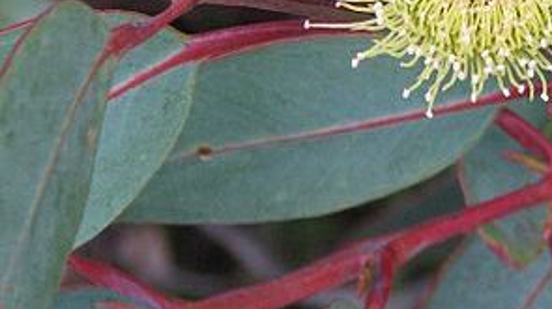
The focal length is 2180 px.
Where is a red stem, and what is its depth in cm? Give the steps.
Position in the image: (217, 47)
Opposite edges: (109, 92), (305, 21)
Size in pixels = √((305 - 109)² + (92 - 21)²) = 208 px
Real size ≈ 2.7 cm
Distance from the camera = focal length × real size / size in pixels = 2180 × 2.7 / 208 = 28.3 cm
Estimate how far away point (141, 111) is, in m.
0.29
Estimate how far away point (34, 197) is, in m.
0.26
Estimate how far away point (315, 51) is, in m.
0.33
